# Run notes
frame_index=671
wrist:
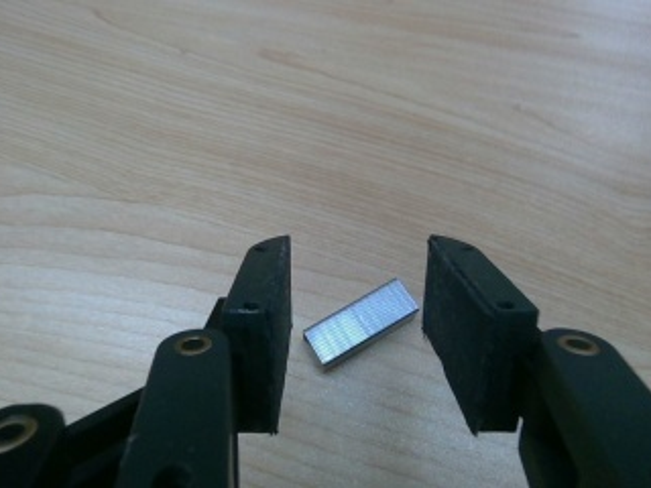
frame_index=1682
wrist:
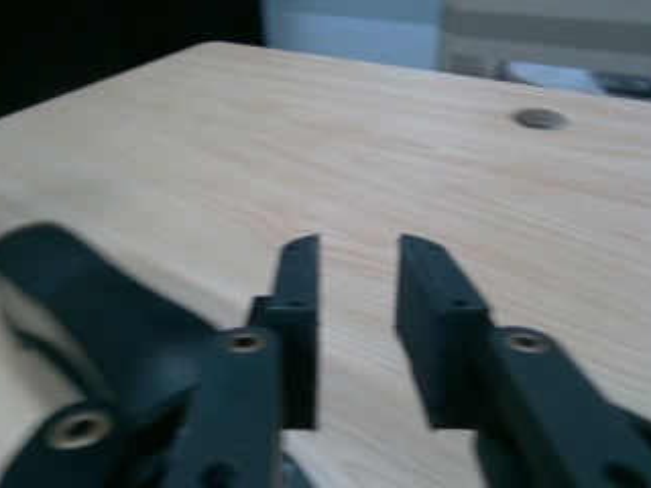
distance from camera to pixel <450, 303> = 7.5 centimetres
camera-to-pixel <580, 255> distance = 27.4 centimetres
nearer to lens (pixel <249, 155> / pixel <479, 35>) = pixel <249, 155>
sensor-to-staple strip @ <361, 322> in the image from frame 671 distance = 13.4 centimetres
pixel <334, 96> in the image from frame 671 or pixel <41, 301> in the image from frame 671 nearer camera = pixel <41, 301> in the image from frame 671
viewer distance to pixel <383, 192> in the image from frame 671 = 16.8 centimetres
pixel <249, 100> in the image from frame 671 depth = 18.9 centimetres
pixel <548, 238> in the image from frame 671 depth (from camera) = 15.9 centimetres
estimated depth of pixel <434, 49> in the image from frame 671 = 20.5 centimetres
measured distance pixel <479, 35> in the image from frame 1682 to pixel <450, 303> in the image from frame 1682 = 152.5 centimetres
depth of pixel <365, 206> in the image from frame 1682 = 33.0 centimetres
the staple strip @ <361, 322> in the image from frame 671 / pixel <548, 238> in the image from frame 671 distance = 7.8 centimetres
